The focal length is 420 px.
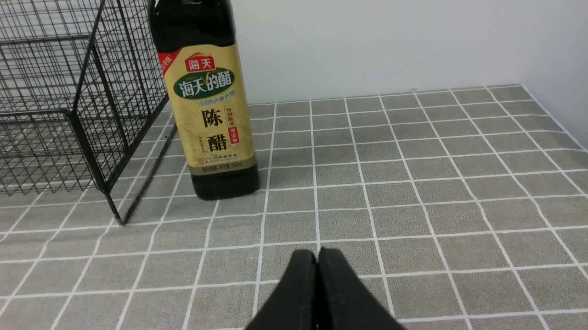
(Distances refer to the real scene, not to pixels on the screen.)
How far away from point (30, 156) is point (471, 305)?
54.5cm

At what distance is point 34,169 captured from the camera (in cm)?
51.4

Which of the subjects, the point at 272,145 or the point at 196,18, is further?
the point at 272,145

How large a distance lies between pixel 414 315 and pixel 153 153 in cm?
35.8

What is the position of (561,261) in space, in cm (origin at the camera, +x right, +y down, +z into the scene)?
(19.8, 6.8, 32.0)

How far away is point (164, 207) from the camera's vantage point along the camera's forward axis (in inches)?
16.42

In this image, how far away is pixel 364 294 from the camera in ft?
0.29

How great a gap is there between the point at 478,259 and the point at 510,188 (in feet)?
0.34

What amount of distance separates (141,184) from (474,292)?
341 mm

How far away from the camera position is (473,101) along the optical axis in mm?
541

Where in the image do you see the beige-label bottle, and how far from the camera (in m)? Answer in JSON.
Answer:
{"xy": [206, 105], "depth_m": 0.354}

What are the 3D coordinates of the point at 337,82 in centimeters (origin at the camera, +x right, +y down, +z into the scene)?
(4.8, -12.5, 57.6)

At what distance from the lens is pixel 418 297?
303mm

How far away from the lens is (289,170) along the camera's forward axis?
17.82 inches

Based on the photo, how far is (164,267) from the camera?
0.35m

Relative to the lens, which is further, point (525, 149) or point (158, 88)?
point (158, 88)

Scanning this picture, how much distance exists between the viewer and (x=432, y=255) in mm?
334

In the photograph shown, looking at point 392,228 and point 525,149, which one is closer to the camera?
point 392,228
